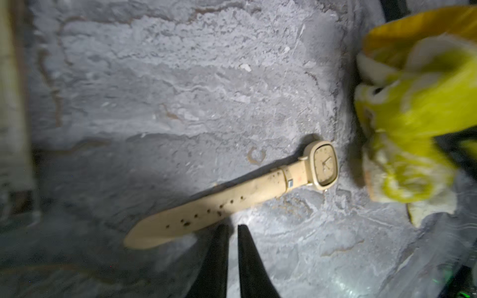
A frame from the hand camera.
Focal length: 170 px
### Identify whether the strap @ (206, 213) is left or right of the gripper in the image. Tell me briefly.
To bring the tool in line with the strap @ (206, 213), nudge it left.

